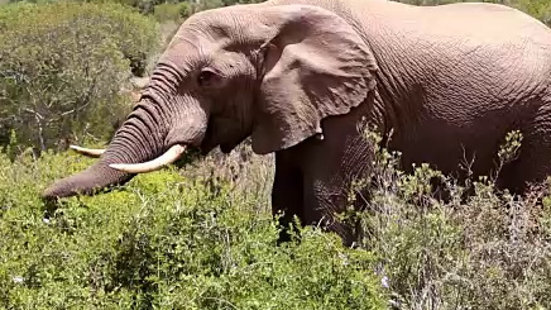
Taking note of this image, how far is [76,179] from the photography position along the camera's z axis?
580 centimetres

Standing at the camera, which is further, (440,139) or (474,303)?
(440,139)

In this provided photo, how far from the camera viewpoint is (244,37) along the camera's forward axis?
236 inches

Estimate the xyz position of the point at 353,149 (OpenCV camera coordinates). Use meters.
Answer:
(0.54, -0.04, 5.99)

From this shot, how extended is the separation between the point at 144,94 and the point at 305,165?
1.24 meters

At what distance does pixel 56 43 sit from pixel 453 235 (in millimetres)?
17902

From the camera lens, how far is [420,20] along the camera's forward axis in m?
6.44

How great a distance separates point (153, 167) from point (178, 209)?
0.56 m

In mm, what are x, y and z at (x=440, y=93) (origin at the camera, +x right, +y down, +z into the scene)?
(1202, -451, 6229)

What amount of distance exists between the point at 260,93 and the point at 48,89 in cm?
1560

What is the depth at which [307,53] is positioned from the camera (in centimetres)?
604

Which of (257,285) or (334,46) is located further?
(334,46)

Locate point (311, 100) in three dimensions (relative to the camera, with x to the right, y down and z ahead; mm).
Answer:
(252, -380, 5982)

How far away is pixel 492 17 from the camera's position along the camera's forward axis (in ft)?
22.6

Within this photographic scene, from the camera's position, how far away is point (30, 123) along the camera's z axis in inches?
810

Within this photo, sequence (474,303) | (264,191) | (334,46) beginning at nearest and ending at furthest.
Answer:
(474,303) < (334,46) < (264,191)

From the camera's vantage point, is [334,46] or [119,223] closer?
[119,223]

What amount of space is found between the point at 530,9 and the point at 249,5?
762 inches

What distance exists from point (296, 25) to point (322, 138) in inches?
32.5

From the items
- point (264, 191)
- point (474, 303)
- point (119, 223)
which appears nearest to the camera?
point (474, 303)

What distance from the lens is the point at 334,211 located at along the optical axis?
19.4 feet

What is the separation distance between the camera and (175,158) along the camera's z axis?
572 cm

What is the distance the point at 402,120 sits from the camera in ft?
20.5
